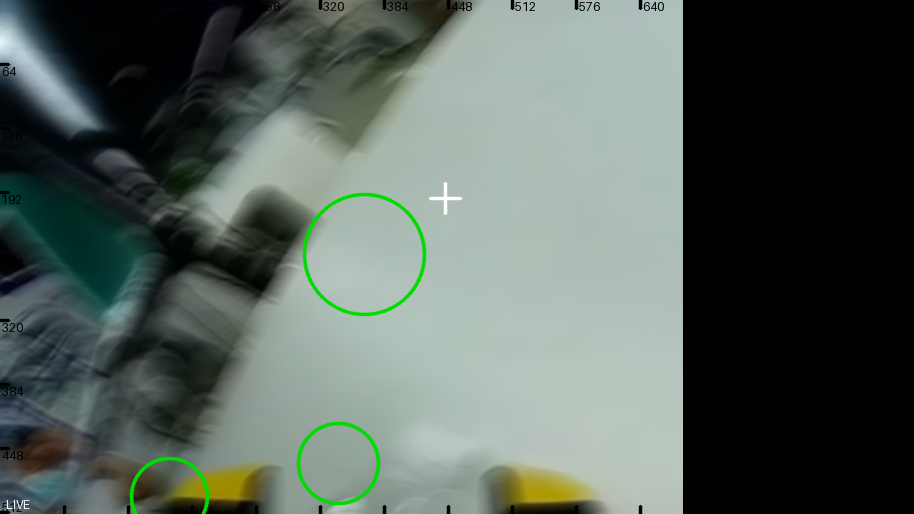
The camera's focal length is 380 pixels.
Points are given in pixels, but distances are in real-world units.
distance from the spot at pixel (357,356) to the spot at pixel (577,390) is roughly 16.1 cm
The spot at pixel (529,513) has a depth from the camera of 6.7 cm.
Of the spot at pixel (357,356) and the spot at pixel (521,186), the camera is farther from the spot at pixel (357,356).
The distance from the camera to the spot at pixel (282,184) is 175.0 cm.
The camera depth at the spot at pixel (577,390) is 12.6 cm.
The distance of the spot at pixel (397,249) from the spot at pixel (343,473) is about 16.9 cm.
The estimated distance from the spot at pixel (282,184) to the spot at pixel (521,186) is 160.9 cm.
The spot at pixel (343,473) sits 20.7 cm from the camera.
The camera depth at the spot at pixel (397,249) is 29.4 cm.
